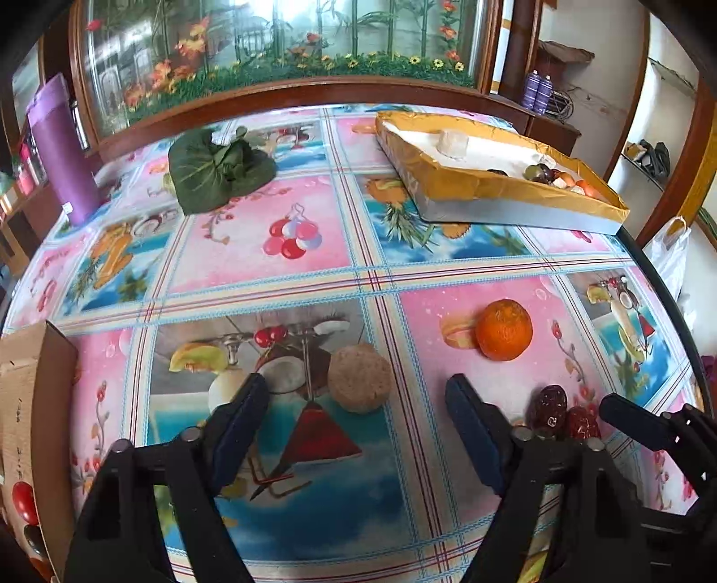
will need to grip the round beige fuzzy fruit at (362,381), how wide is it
1.1 in
